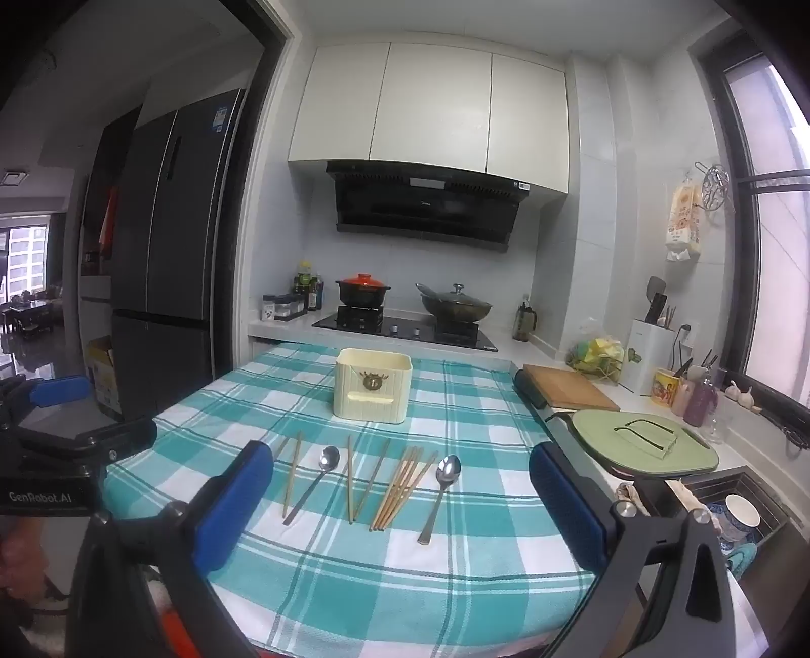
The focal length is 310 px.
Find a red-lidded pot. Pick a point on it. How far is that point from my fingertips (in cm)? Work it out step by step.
Where the fingertips would meet: at (401, 436), depth ≈ 12.9 cm
Red-lidded pot: at (361, 291), depth ≈ 127.5 cm
Forward = object depth − fingertip depth = 127.5 − 12.9 = 114.6 cm
Right of the fingertips ≈ -15.9 cm
Down from the fingertips ≈ -28.2 cm
Distance = √(forward² + right² + down²) = √(114.6² + (-15.9)² + (-28.2)²) = 119.1 cm
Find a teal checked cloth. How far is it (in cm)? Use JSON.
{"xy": [319, 585], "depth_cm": 25.3}
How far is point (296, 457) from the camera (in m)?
0.48
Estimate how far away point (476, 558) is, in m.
0.31
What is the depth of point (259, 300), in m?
1.17
